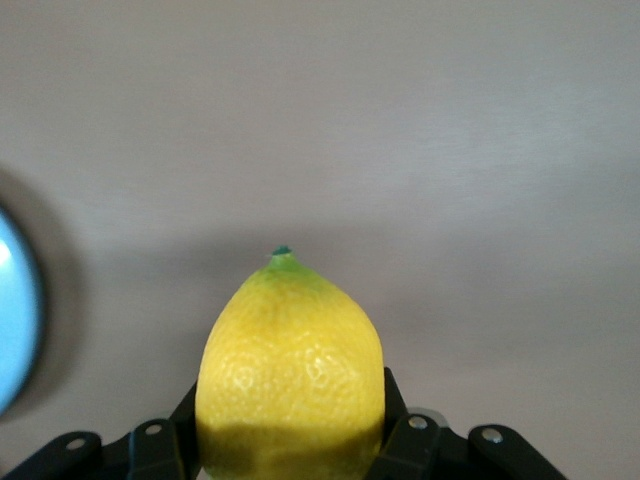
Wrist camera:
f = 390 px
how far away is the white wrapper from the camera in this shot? not in frame
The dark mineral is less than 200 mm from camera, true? no dark mineral in view
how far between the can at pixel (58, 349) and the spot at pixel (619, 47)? can not visible
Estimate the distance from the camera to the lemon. around 103 mm
